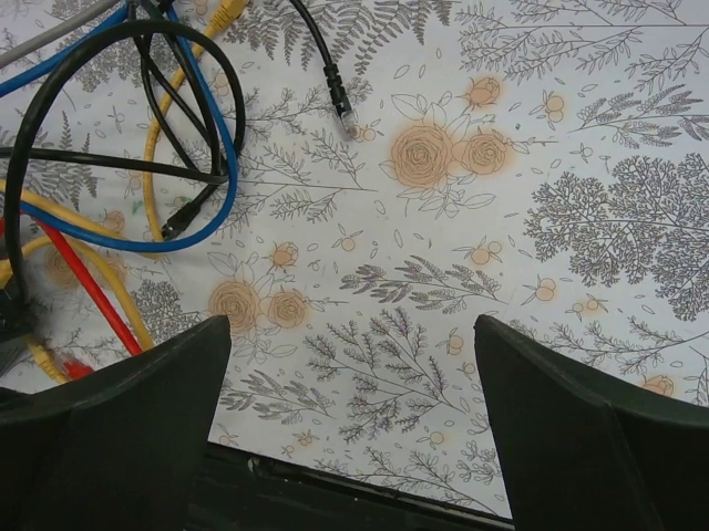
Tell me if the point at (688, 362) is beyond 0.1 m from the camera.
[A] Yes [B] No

A

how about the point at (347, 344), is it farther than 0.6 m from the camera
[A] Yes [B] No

B

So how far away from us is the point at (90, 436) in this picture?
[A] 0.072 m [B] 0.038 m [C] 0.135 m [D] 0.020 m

A

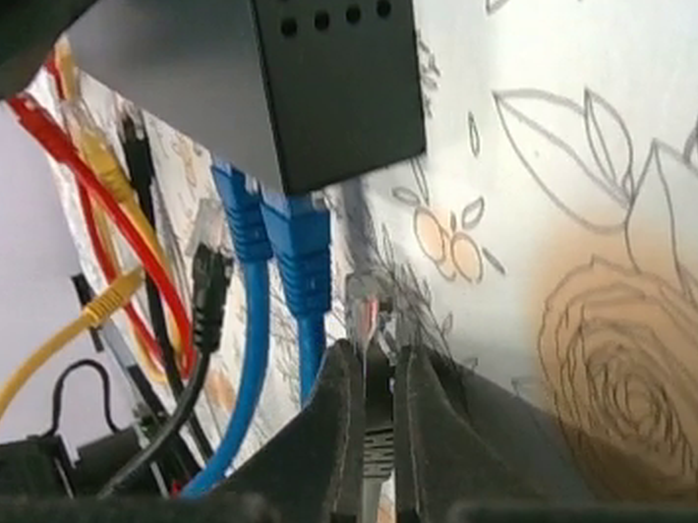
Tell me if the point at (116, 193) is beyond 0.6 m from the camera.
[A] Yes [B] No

B

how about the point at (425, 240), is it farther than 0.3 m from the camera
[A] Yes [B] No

B

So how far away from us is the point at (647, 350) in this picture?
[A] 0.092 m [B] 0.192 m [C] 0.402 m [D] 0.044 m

A

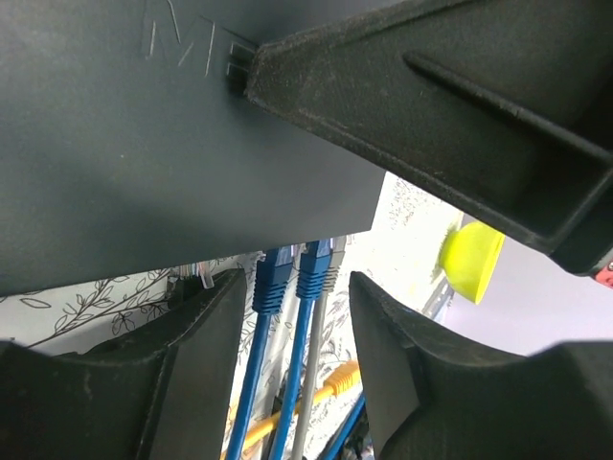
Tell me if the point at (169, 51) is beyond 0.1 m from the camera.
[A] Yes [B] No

B

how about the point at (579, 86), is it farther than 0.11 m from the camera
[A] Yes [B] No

B

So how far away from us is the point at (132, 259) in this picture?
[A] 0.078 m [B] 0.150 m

A

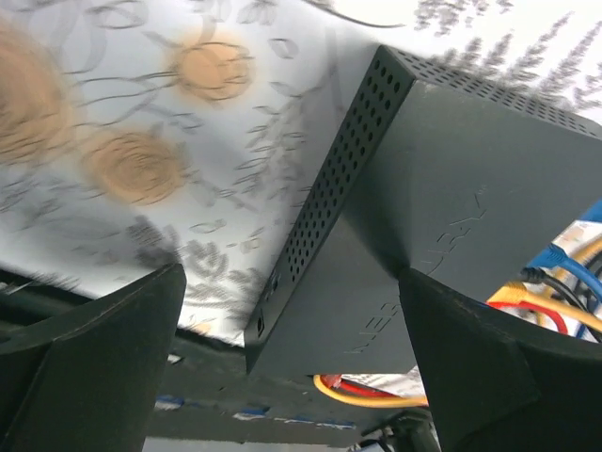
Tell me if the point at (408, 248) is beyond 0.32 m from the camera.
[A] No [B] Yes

A

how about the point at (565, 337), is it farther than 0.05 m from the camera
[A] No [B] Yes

B

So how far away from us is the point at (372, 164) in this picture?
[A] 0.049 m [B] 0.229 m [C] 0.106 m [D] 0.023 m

C

